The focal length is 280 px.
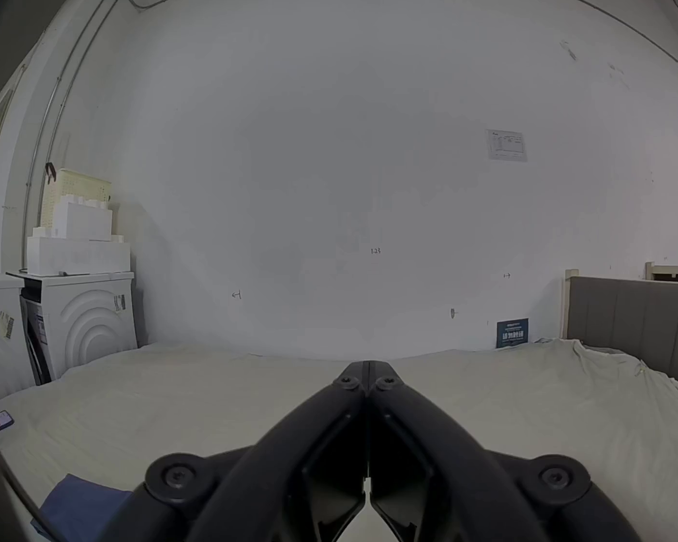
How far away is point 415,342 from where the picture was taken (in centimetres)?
116.4

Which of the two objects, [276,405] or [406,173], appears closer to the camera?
[276,405]

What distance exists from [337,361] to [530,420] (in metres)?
0.785

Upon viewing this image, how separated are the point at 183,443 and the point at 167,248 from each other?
1081 millimetres

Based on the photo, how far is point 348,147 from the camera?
1163mm

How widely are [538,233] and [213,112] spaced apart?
180.6cm

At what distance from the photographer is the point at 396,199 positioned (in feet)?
3.777

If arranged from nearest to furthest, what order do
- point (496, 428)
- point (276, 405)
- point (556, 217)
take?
point (496, 428) → point (276, 405) → point (556, 217)

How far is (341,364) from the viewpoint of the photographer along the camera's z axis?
3.595 ft

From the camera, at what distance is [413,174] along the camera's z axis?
113.8 cm

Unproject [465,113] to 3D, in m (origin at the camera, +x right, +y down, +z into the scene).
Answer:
(0.608, -0.764, 1.091)

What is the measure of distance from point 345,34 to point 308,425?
5.612ft

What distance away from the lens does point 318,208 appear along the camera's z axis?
119.0cm

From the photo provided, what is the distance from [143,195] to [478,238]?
179.6 centimetres

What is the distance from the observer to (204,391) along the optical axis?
2.511 ft

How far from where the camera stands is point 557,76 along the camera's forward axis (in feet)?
3.277

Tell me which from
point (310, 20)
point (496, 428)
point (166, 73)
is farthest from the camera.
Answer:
point (166, 73)

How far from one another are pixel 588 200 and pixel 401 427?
168.6 cm

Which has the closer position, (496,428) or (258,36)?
(496,428)

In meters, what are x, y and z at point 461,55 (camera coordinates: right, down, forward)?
(0.643, -1.166, 1.069)

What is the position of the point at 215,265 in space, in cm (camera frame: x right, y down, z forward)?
(-59.9, -1.7, 125.4)

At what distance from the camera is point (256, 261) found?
48.39 inches
